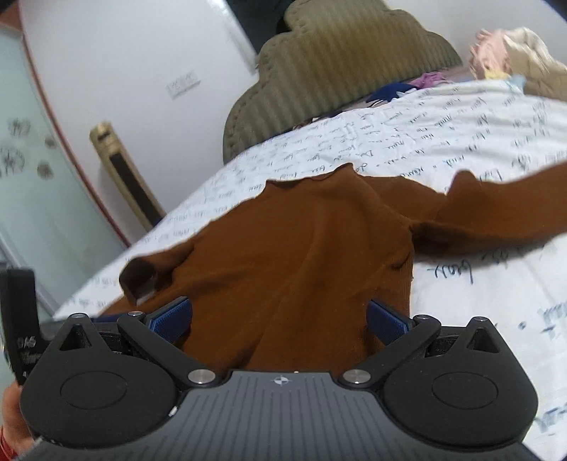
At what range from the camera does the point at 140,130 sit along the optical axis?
3.936 ft

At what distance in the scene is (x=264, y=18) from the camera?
120.7 centimetres

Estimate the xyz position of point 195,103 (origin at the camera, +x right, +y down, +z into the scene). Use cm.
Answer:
(-45.2, -71.8, 123.7)

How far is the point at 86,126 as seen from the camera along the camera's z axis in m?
1.082

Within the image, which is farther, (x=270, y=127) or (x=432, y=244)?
(x=270, y=127)

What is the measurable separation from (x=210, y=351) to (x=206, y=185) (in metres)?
0.764

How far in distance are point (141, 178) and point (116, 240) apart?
0.423 meters

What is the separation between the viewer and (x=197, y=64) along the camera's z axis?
3.809 ft

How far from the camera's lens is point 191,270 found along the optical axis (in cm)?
34.4

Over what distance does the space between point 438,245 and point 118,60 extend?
1.639m

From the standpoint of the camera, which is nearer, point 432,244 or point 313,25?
point 432,244

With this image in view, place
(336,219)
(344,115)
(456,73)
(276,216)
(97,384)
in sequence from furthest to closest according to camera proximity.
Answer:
(456,73) > (344,115) > (276,216) > (336,219) > (97,384)

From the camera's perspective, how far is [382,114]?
596mm

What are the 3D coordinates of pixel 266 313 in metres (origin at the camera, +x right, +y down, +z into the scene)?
(-0.012, 0.064, 0.216)

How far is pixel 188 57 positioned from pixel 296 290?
1467 mm

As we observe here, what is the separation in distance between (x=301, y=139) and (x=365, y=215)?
21.16 inches

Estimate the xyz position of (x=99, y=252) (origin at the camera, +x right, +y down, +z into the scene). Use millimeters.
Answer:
(-873, 72, 1056)

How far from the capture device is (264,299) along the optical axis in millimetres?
242

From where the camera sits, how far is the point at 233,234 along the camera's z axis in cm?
39.7

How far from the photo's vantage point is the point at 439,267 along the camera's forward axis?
0.179m

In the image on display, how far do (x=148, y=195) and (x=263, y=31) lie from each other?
117.3 cm

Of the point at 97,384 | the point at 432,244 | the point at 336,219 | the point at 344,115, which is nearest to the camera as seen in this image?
the point at 97,384

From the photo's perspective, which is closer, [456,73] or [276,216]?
[276,216]
